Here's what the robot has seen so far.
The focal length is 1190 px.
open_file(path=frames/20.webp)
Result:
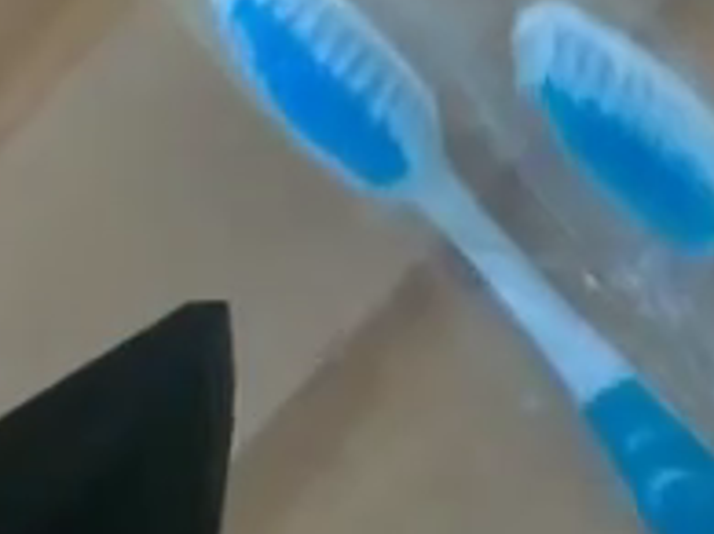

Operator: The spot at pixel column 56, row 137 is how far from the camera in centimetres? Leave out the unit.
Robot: 17.3
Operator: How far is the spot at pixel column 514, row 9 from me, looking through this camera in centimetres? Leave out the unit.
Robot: 16.6
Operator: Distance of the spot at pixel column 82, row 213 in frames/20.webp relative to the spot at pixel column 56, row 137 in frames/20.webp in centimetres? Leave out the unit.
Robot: 1.2
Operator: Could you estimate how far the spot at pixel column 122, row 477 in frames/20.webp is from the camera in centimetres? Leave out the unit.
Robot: 8.0
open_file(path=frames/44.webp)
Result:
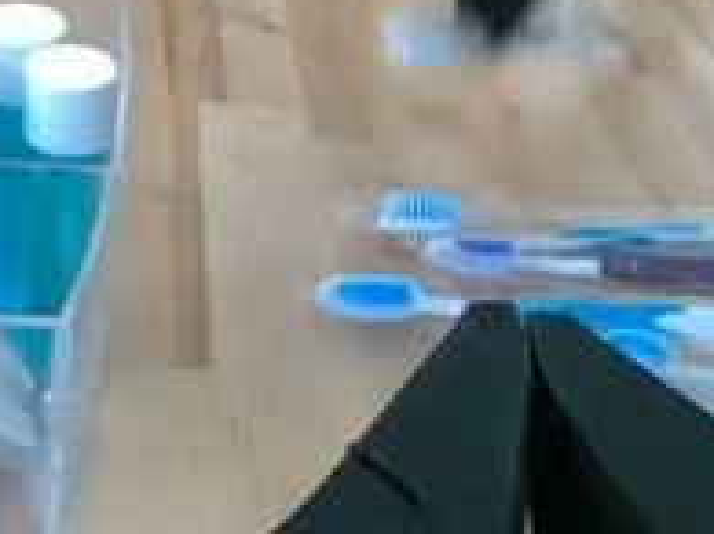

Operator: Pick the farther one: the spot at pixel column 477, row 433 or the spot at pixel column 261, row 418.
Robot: spot at pixel column 261, row 418
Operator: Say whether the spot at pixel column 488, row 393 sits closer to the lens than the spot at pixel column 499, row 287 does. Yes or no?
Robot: Yes
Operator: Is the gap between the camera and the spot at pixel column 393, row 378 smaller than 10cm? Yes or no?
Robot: No
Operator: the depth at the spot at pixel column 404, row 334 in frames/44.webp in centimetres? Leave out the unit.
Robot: 36.3
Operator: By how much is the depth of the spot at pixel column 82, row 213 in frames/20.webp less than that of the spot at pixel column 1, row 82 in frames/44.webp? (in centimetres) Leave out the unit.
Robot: 11.1
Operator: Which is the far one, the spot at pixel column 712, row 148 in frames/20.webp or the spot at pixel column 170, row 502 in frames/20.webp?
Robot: spot at pixel column 712, row 148 in frames/20.webp
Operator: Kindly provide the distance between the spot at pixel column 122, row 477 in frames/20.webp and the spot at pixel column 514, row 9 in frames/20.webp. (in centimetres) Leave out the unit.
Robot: 10.7
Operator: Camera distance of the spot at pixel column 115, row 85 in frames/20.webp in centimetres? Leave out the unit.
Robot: 17.2
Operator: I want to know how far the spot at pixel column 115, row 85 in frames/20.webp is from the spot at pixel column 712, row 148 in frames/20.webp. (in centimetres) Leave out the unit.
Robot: 8.8
